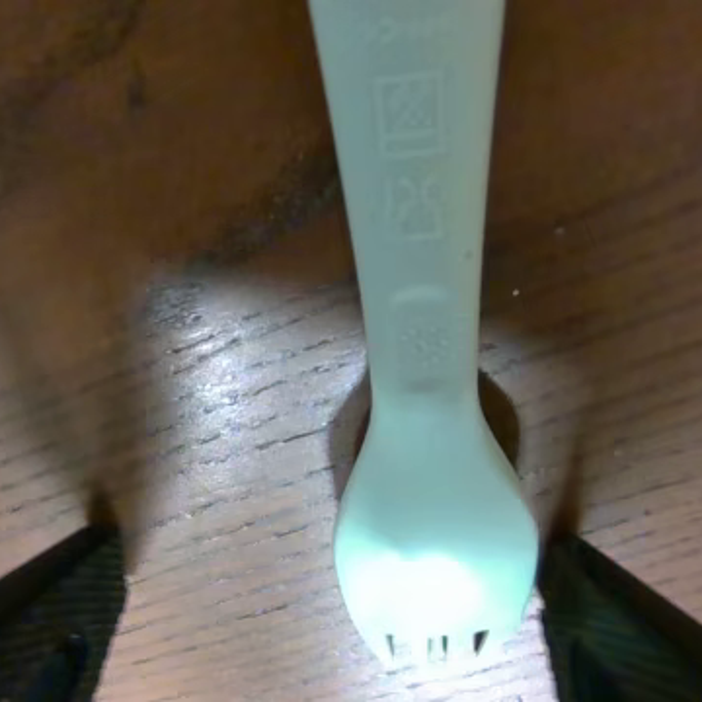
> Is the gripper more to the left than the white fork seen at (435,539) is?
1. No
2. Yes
2.
